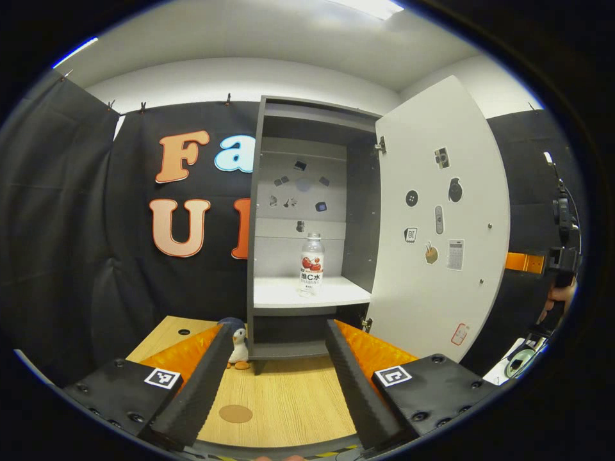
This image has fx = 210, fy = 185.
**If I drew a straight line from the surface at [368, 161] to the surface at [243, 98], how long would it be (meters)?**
0.929 m

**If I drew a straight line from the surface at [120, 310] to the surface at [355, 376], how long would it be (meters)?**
1.218 m

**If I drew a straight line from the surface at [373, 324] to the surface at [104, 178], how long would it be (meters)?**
1.441 m

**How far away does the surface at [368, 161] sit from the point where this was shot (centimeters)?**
65.9 cm

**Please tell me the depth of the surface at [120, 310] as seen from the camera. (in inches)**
25.7 in

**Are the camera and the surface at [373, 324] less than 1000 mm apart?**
yes

